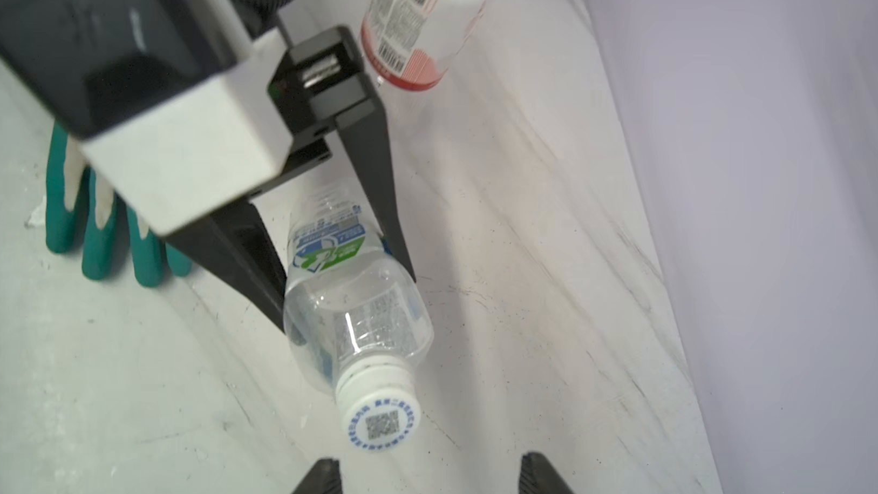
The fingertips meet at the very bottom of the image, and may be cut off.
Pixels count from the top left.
Q: Tell me how much farther the gripper must advance to line up with the white cap at (381, 420). I need it in m. Leave out the unit.
A: 0.027
Q: In which direction and by how much should the end effector translate sideways to align with the white cap at (381, 420)? I need it in m. Leave out the unit. Use signs: + is right.
A: -0.017
